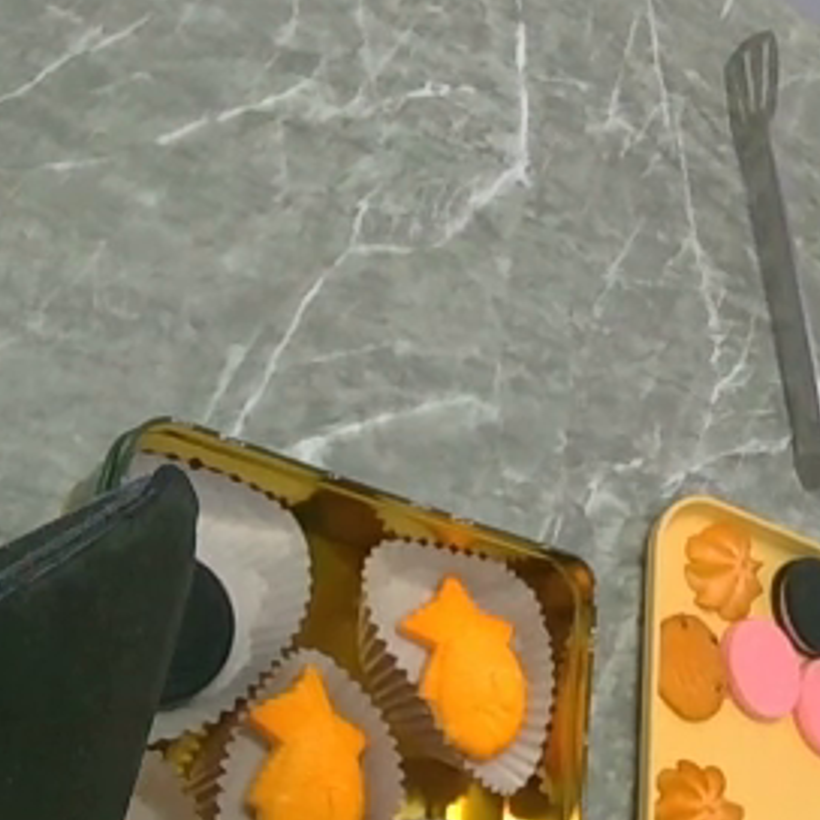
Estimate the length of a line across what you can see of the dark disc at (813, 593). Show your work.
Physical size ≈ 4.6 cm
Edge pixels: (813, 559), (813, 655)
Size in pixels = 655 - 559 = 96 px
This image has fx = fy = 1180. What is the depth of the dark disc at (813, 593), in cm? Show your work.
Depth = focal length × physical size / size in pixels = 1180 × 4.6 / 96 = 56.5 cm
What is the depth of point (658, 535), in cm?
50.9
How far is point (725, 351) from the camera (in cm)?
60.3
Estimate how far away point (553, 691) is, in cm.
41.3
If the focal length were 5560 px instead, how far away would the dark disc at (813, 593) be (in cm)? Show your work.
Depth = focal length × physical size / size in pixels = 5560 × 4.6 / 96 = 266.4 cm
